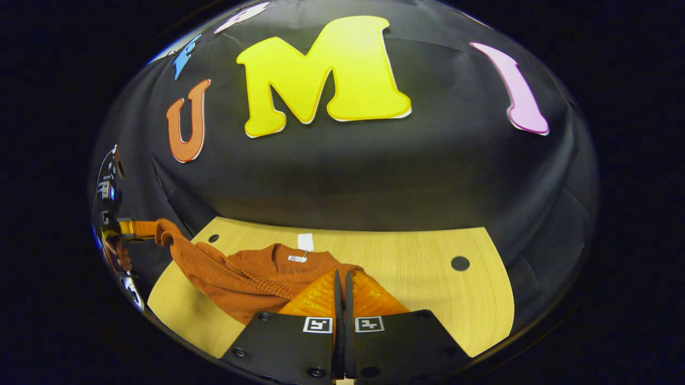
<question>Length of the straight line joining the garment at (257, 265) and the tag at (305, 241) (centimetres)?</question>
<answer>Roughly 17.5 centimetres in a straight line.</answer>
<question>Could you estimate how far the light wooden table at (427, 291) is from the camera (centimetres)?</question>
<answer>The depth is 30.1 centimetres.</answer>
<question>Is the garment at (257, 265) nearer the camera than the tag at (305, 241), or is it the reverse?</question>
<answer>Looks like the garment.</answer>
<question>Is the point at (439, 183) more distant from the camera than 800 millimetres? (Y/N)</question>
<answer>N</answer>
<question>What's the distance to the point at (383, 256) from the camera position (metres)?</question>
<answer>That's 0.424 metres.</answer>
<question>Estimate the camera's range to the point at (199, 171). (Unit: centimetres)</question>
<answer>Maybe 44.5 centimetres.</answer>
